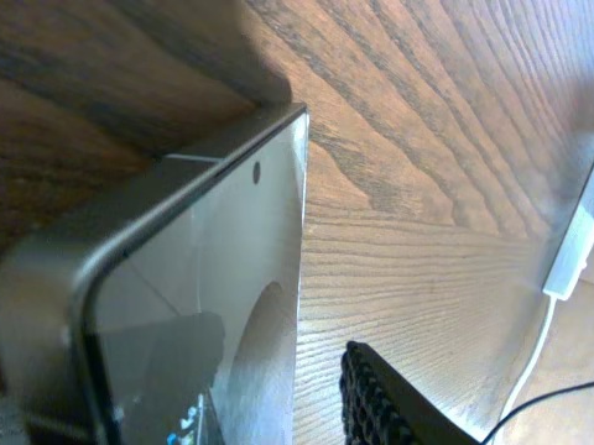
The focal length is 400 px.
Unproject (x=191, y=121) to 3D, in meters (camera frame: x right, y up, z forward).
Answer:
(-0.021, 0.020, 0.078)

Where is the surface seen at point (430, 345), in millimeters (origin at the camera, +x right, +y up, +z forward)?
(81, -76, 254)

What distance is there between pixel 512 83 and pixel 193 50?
0.190 m

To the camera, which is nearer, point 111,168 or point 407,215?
point 111,168

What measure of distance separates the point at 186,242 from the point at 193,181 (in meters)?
0.011

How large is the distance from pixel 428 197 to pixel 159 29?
13.8 centimetres

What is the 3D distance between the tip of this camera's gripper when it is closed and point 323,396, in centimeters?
8.2

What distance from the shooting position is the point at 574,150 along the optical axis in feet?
1.290

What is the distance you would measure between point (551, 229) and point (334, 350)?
381 mm

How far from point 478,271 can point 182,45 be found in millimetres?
260

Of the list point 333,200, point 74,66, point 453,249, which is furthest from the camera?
point 453,249

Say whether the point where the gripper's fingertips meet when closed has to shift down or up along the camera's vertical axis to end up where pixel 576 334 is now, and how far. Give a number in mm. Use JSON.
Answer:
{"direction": "down", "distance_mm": 188}

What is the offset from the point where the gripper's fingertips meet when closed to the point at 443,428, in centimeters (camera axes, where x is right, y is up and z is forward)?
(3.0, 0.3, -3.3)

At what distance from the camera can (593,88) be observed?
1.190 ft

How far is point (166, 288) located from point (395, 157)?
0.349 ft

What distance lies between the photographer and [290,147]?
0.095m

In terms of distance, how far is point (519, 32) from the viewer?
0.638ft

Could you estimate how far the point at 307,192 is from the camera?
0.113 metres

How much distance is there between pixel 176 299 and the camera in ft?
0.205

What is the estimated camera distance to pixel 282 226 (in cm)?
10.2

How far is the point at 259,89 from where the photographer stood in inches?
3.50

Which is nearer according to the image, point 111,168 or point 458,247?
point 111,168

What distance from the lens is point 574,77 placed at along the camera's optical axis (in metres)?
0.301

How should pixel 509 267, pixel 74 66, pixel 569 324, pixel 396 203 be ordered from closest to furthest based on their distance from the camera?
pixel 74 66
pixel 396 203
pixel 509 267
pixel 569 324

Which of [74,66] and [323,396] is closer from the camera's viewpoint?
[74,66]

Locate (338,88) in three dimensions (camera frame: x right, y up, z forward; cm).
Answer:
(1.1, 3.6, 10.9)

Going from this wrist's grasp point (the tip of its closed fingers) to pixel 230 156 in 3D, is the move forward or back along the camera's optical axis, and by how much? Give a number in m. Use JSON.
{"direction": "back", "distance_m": 0.021}
